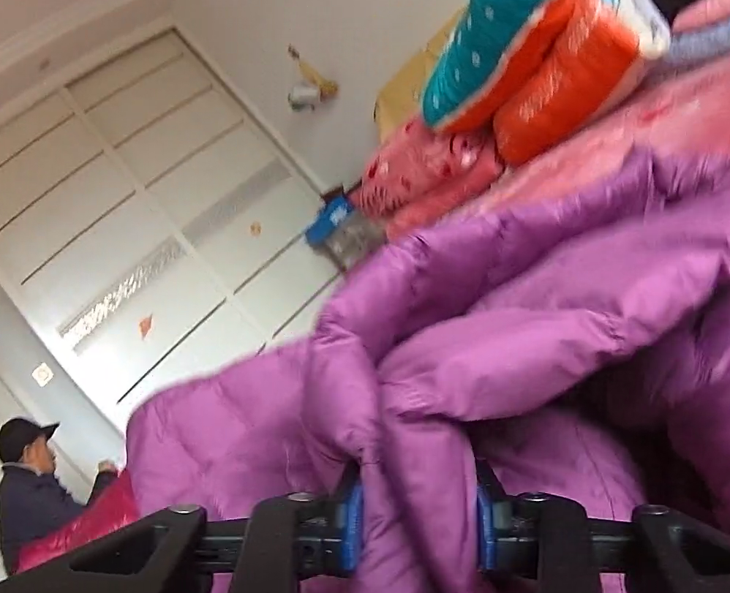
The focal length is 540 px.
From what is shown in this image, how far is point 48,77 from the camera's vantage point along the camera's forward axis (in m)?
2.518

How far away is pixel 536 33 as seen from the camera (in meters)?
1.100

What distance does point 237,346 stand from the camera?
266.1cm

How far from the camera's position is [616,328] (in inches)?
4.86

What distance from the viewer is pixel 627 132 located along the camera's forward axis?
37.37 inches

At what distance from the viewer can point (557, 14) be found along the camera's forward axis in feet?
3.437

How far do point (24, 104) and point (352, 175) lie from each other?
6.301 ft

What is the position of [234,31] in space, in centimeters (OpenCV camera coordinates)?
(-74.5, -146.4, 272.4)

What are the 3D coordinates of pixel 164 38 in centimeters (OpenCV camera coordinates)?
(-124.6, -158.1, 293.0)

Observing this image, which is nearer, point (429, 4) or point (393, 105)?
point (429, 4)

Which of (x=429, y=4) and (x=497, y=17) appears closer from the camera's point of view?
(x=497, y=17)

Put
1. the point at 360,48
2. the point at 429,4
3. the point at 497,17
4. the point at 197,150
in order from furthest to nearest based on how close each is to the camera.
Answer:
the point at 197,150
the point at 360,48
the point at 429,4
the point at 497,17

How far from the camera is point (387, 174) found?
1.948 meters

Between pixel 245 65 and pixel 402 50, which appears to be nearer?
pixel 402 50

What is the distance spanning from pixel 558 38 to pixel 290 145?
2.151 meters

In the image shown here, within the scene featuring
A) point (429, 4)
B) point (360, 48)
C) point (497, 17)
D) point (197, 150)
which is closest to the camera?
point (497, 17)

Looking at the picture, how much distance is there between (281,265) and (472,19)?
187.6cm

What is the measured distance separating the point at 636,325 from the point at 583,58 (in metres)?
1.190

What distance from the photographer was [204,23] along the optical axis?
9.252 ft

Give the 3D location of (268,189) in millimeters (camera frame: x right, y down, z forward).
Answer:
(-532, -588, 2957)

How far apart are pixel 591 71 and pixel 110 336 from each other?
2.289 metres

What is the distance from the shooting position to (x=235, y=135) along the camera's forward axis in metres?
2.962

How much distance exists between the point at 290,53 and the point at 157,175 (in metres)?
0.923
